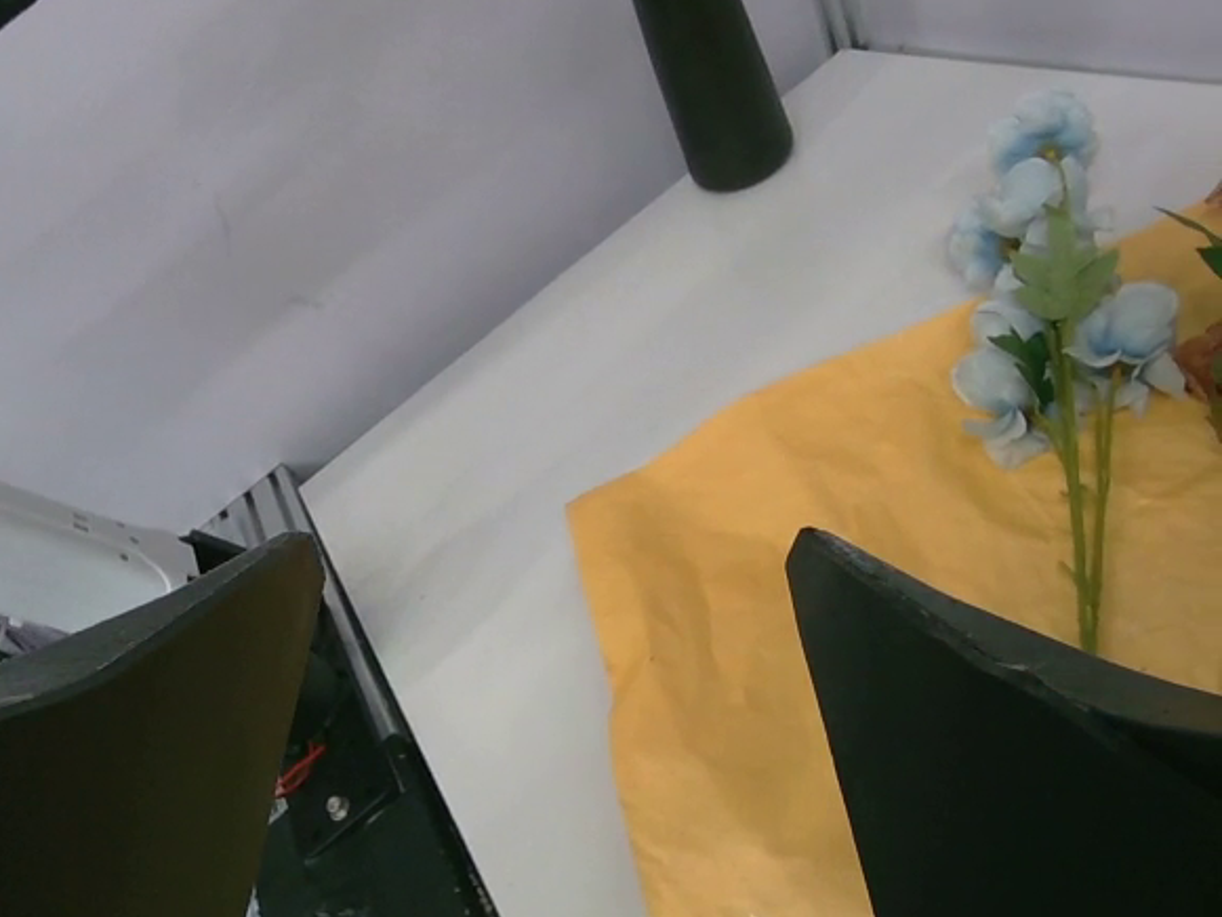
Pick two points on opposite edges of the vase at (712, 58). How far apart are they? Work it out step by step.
Real span ≈ 8.7 cm
Opposite edges: (656, 79), (757, 43)
Span in the image = √((757 − 656)² + (79 − 43)²) = 107 px
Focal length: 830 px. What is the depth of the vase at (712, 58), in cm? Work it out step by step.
Distance = focal length × real span / span in the image = 830 × 8.7 / 107 = 67.5 cm
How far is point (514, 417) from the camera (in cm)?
68.7
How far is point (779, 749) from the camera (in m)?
0.396
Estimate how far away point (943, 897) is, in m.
0.091
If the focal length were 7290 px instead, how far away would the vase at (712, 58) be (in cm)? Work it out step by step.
Distance = focal length × real span / span in the image = 7290 × 8.7 / 107 = 592.7 cm
